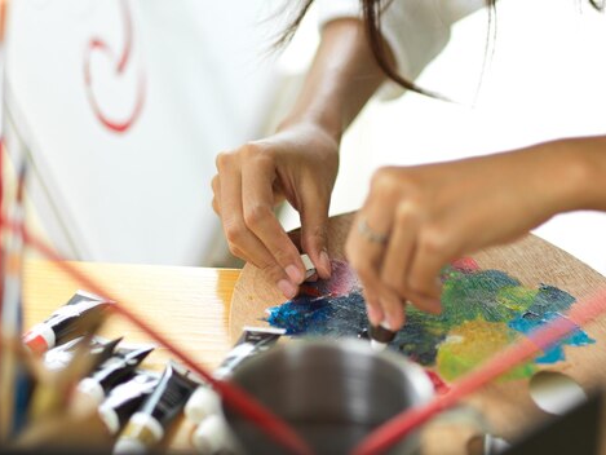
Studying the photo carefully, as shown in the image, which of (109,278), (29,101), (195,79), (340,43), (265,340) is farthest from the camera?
(195,79)

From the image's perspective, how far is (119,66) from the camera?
5.69ft

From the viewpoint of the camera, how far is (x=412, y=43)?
127 centimetres

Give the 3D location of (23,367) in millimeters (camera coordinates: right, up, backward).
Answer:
(-157, -79, -490)

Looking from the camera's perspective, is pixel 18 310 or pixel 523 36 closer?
pixel 18 310

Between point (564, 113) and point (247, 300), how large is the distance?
1310mm

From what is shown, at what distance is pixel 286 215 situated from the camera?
166 cm

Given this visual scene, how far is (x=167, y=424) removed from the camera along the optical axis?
2.44 ft

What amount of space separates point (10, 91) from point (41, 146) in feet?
0.38

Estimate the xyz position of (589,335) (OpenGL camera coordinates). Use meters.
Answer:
(0.29, -0.11, -0.88)

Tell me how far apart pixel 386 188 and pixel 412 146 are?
152 centimetres

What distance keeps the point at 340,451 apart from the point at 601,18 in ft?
5.73

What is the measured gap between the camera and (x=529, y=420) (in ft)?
2.48

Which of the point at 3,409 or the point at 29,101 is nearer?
the point at 3,409

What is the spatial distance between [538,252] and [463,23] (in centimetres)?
116

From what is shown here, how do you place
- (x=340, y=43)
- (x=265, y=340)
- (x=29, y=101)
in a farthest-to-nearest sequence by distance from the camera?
1. (x=29, y=101)
2. (x=340, y=43)
3. (x=265, y=340)

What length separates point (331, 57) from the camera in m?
1.28

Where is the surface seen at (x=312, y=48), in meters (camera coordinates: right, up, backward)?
(0.02, 0.43, -2.05)

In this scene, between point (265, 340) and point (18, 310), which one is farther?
point (265, 340)

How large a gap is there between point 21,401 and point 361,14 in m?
0.89

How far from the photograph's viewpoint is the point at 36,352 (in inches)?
32.3

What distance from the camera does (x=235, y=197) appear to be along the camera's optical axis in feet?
3.36

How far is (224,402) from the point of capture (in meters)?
0.47
